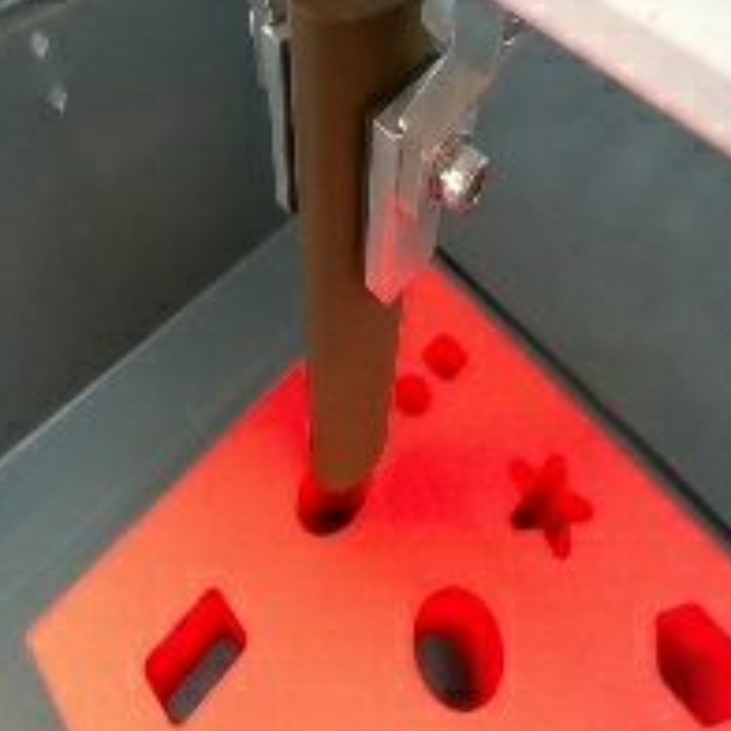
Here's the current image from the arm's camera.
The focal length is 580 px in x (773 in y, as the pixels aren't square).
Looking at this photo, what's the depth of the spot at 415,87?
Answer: 4.6 inches
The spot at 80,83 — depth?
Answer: 10.4 inches
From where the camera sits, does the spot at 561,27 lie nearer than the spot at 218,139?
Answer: yes
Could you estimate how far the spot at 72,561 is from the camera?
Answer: 11.0 inches
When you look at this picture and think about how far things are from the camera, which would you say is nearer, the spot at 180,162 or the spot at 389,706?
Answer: the spot at 389,706
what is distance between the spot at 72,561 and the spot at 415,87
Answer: 9.9 inches
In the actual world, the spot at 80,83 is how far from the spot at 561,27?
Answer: 10.2 inches
